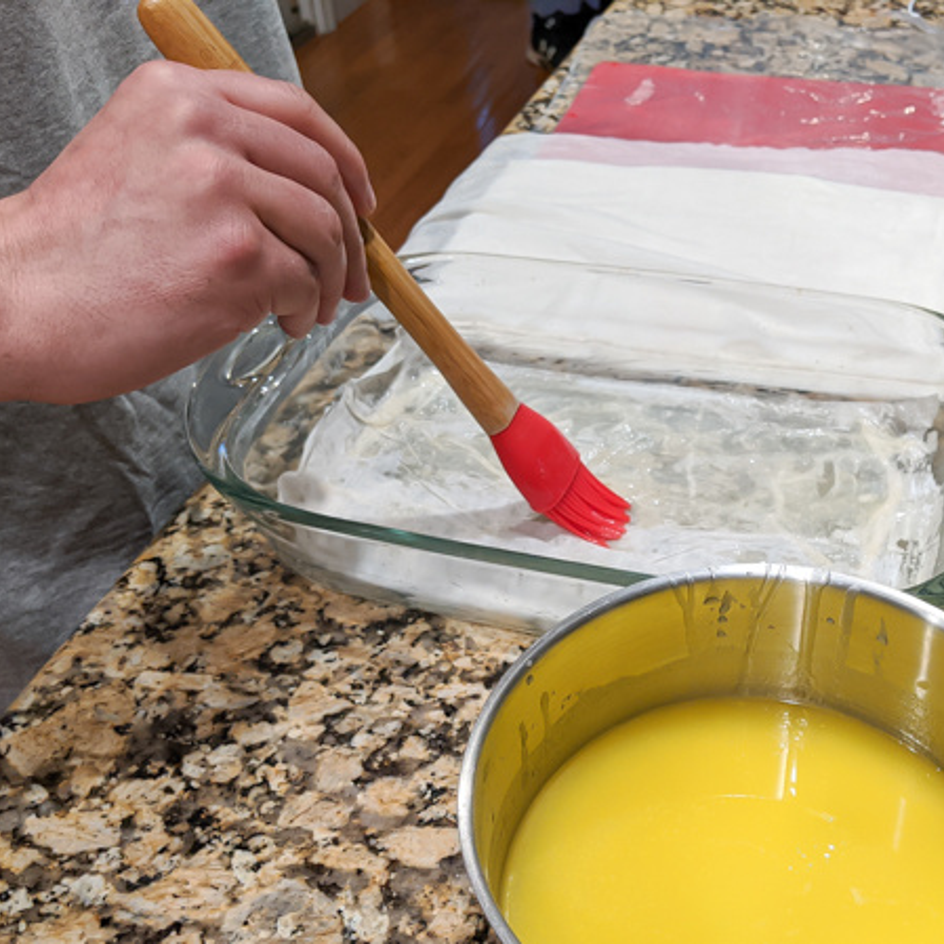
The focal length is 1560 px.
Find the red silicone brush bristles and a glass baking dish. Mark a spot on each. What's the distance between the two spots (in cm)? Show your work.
Red silicone brush bristles: pixel (558, 480), depth ~ 62.7 cm
Glass baking dish: pixel (654, 432), depth ~ 69.2 cm
Offset in the image plane ~ 4.5 cm
Depth offset = 69.2 - 62.7 = 6.5 cm
Total distance = sqrt(offset in the image plane**2 + depth offset**2) = sqrt(4.5**2 + 6.5**2) = 7.9 cm
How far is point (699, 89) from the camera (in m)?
0.904
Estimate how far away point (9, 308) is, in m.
0.490
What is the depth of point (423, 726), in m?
0.552
